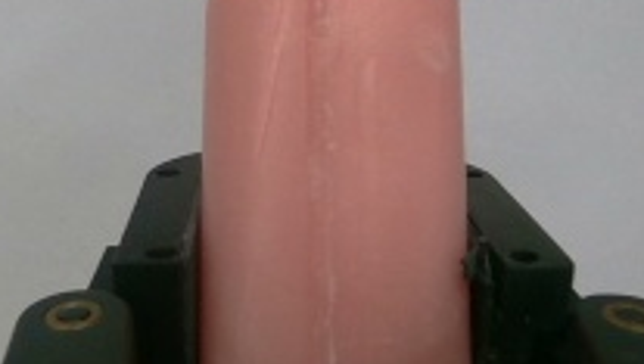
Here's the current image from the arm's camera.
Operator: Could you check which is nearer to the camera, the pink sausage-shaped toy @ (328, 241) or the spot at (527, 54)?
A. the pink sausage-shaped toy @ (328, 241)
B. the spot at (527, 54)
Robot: A
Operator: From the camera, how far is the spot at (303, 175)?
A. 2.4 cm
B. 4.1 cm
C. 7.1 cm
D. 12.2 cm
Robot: C
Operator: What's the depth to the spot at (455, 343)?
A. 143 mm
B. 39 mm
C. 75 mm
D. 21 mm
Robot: C
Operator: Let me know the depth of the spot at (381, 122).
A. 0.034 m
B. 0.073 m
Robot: B
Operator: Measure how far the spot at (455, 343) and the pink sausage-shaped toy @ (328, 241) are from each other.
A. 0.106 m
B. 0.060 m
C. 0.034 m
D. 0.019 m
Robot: D
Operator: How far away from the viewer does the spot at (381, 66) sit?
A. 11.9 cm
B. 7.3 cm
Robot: B
